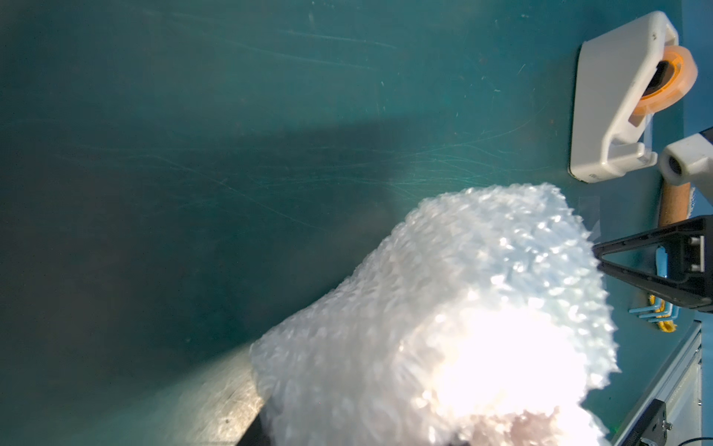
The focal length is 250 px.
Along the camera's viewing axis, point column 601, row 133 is 20.9 centimetres out.
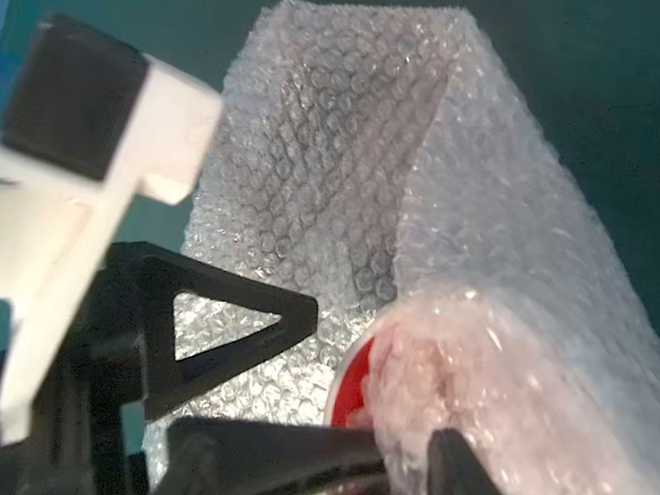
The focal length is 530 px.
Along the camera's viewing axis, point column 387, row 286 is 24.2 centimetres out.
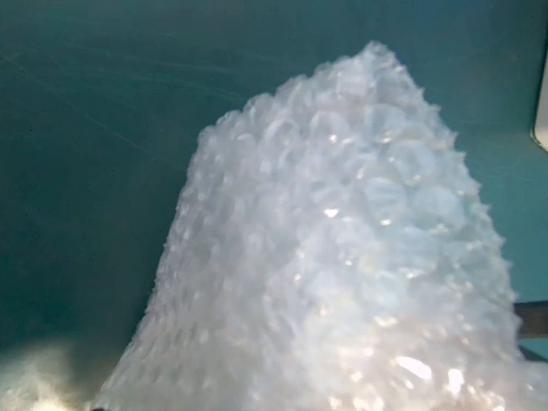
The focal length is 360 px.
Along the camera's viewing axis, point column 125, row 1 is 11.1 centimetres out.
